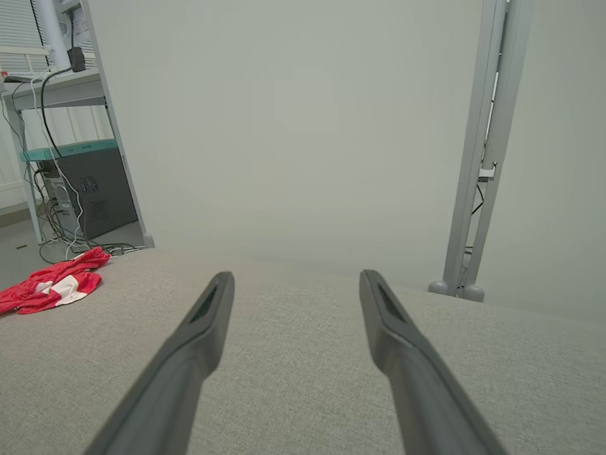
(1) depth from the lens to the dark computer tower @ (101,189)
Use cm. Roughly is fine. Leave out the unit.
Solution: 180
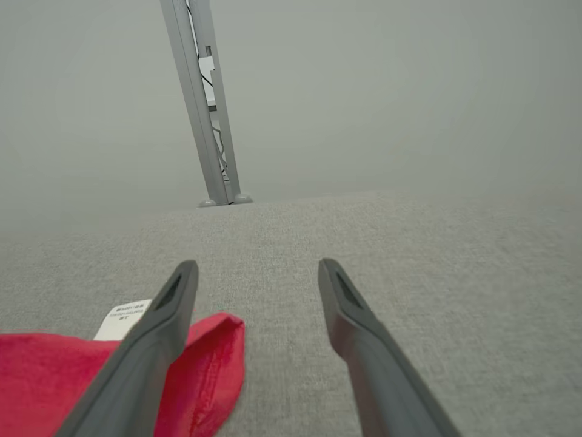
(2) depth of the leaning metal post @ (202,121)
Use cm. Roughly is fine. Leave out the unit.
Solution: 55
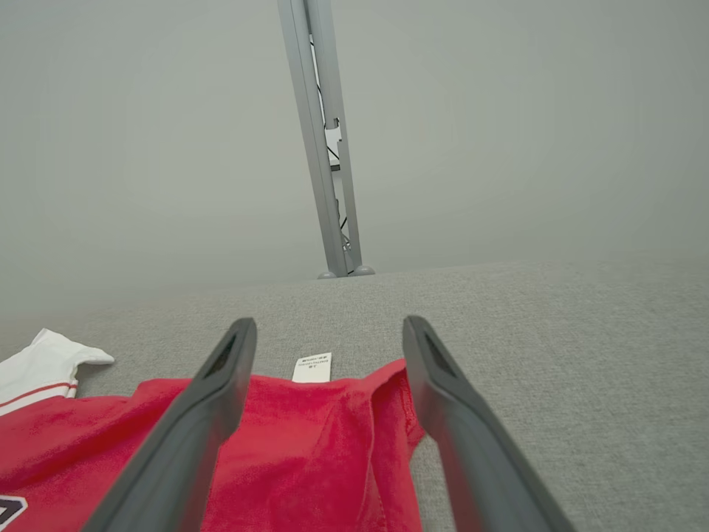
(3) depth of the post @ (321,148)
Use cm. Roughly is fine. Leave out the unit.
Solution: 63
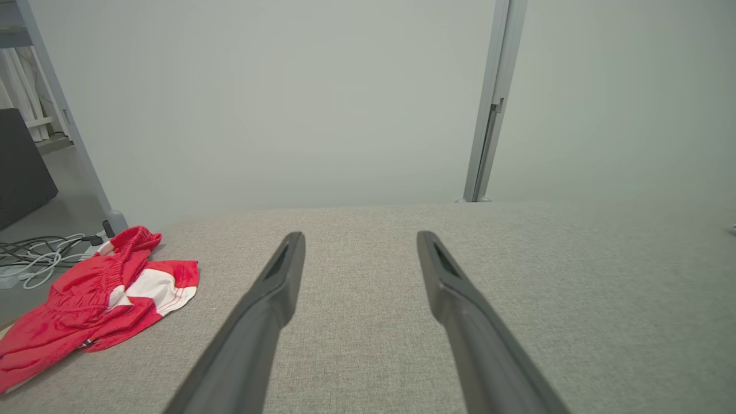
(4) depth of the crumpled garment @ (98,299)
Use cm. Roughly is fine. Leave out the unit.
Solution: 25
